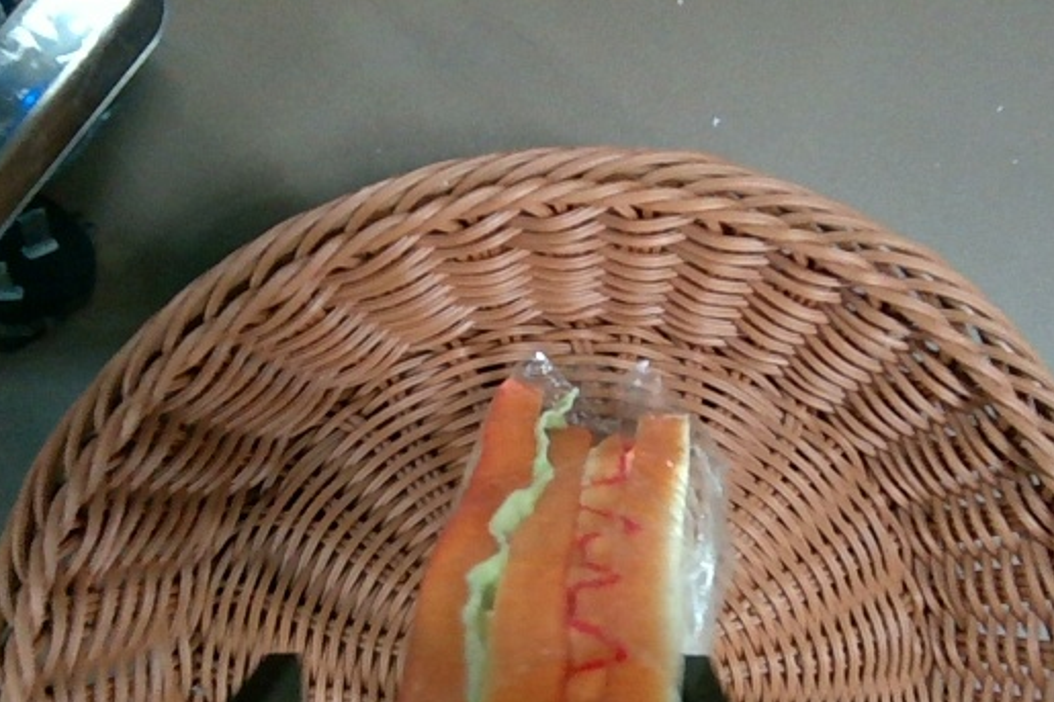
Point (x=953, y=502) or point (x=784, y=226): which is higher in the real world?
Point (x=784, y=226).

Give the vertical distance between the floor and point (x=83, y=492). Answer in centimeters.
About 5.5 centimetres.

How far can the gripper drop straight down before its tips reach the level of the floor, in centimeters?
About 7.9 centimetres.

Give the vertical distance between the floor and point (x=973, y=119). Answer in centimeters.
About 0.0 centimetres.

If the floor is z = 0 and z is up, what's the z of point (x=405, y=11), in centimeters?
About 0.0 centimetres.

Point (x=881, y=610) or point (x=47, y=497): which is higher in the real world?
Point (x=47, y=497).

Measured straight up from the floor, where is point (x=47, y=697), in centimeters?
About 4.5 centimetres.

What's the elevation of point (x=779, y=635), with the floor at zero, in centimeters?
About 1.8 centimetres.

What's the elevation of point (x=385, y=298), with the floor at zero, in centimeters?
About 3.6 centimetres.

